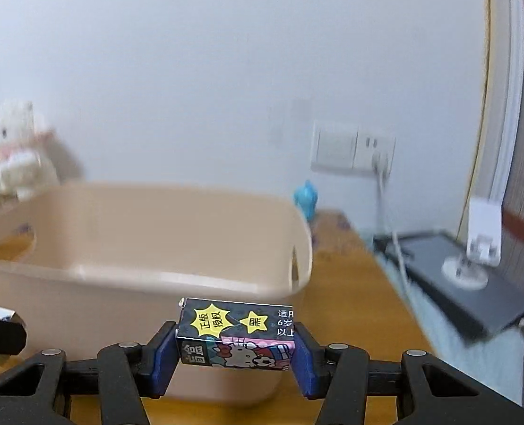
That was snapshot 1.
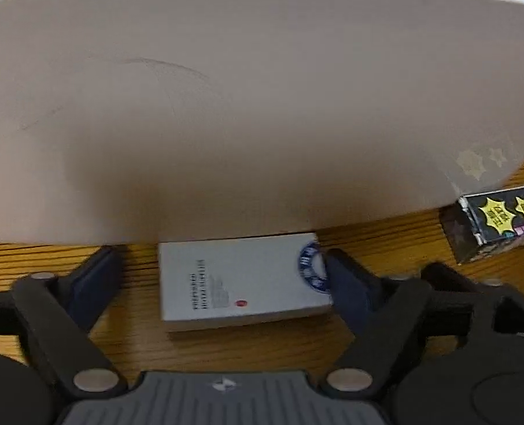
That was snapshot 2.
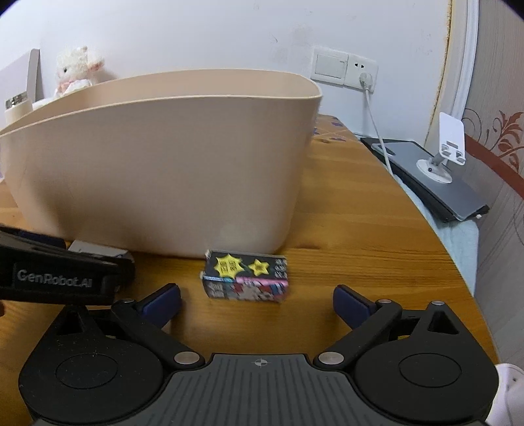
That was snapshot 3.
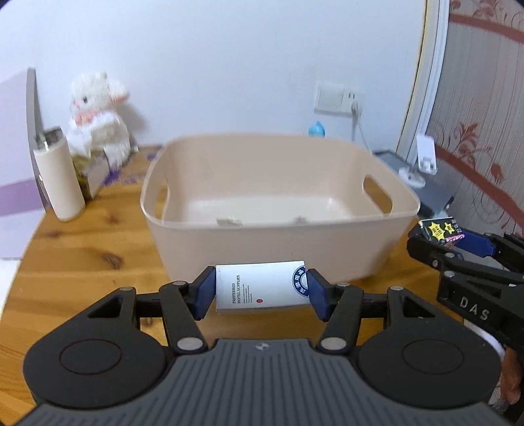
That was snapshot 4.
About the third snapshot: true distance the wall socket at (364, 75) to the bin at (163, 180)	59.5 cm
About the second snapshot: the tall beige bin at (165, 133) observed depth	10.1 cm
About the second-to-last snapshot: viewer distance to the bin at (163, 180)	12.1 cm
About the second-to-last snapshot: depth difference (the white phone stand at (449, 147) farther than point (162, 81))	11.4 cm
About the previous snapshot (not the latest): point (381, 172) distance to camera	32.7 cm
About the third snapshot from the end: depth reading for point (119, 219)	13.8 cm
